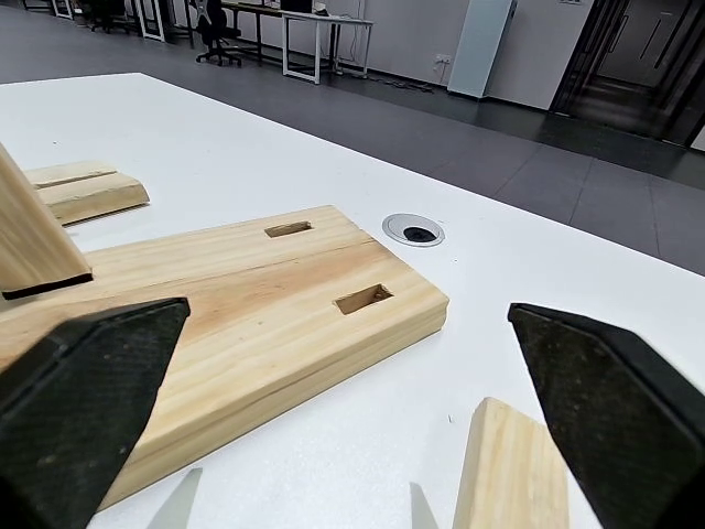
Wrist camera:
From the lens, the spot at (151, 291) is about 18 cm away.
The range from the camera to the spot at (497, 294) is 25 cm.
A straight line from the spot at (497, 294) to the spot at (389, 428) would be 14 cm long.
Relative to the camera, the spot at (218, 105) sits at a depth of 55 cm.
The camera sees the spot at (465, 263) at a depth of 28 cm.
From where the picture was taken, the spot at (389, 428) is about 16 cm away.
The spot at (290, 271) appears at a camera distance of 21 cm.
